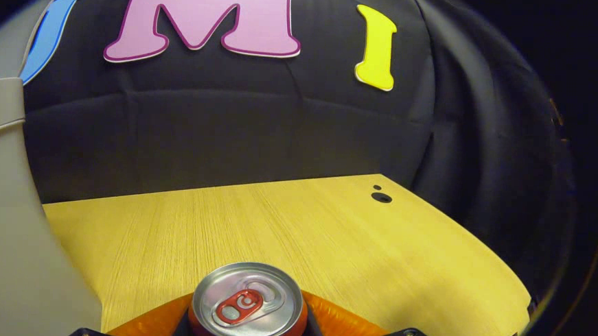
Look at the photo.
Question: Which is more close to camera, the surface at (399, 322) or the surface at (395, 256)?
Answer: The surface at (399, 322).

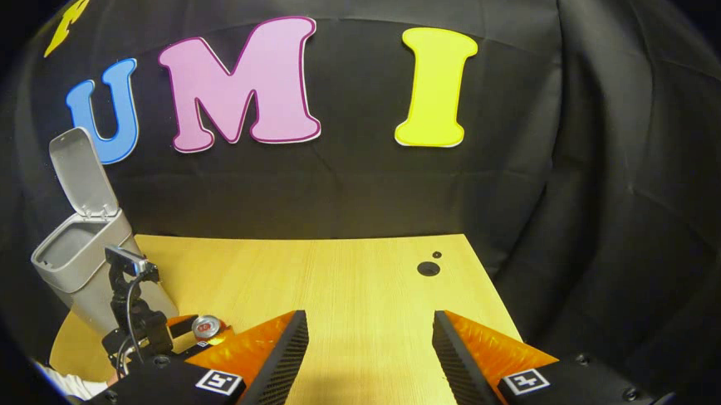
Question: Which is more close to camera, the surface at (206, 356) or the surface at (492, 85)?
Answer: The surface at (206, 356).

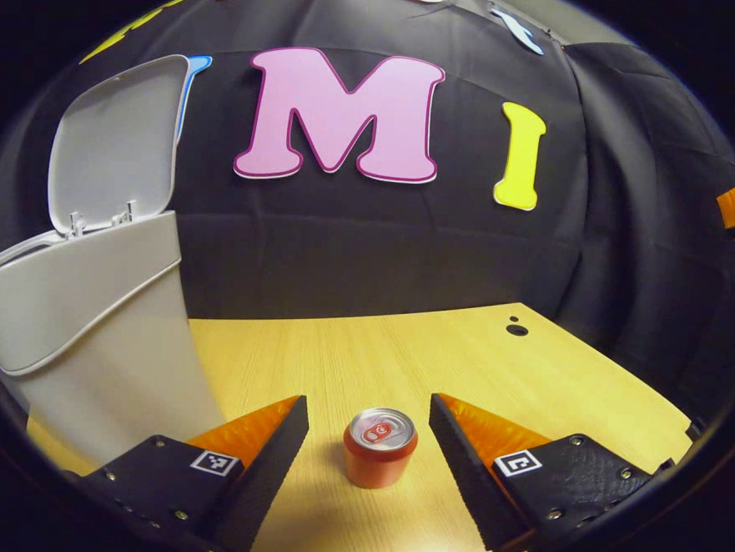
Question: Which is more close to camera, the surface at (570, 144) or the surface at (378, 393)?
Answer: The surface at (378, 393).

